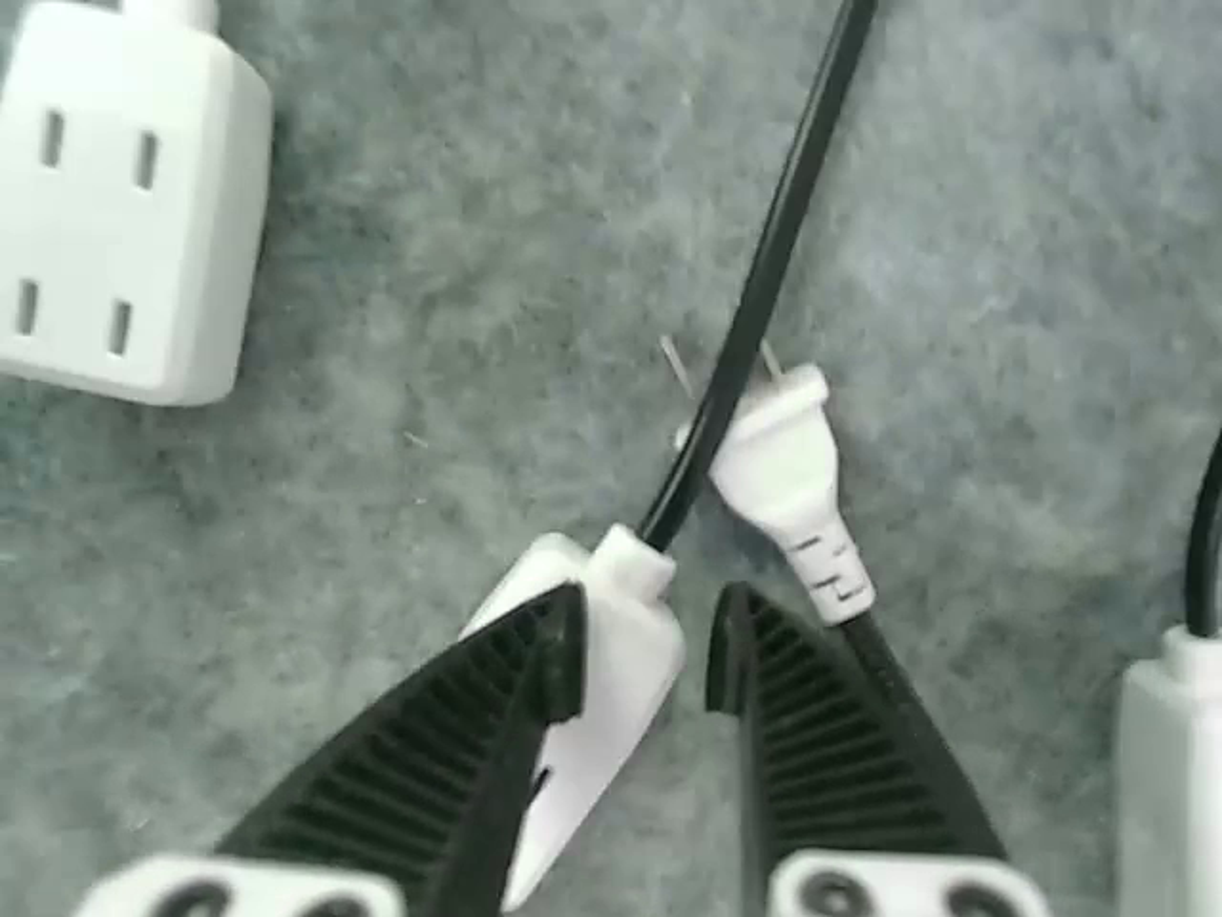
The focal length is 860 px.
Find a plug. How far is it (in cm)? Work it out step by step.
Position in the image: (774, 472)
Edges: (726, 502), (836, 477)
Span in pixels = √((836 − 726)² + (502 − 477)²) = 113 px
Physical span ≈ 1.7 cm
Depth = focal length × physical span / span in pixels = 860 × 1.7 / 113 = 12.9 cm
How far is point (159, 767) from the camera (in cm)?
14.0
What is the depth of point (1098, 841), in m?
0.15
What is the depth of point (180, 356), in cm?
11.5
